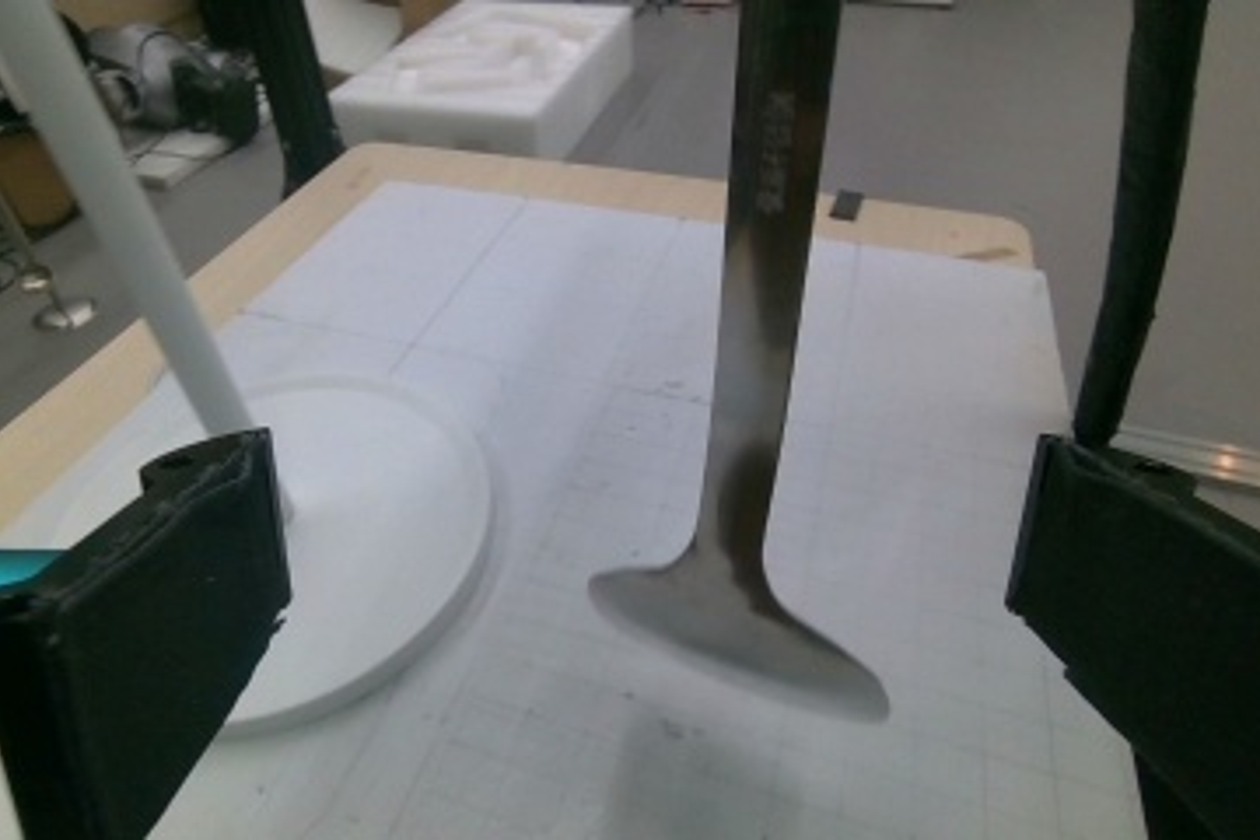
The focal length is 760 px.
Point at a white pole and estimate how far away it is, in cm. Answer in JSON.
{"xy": [54, 61], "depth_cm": 21.8}
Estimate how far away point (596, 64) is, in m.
2.125
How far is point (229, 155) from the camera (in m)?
2.177
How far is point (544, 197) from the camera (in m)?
0.628
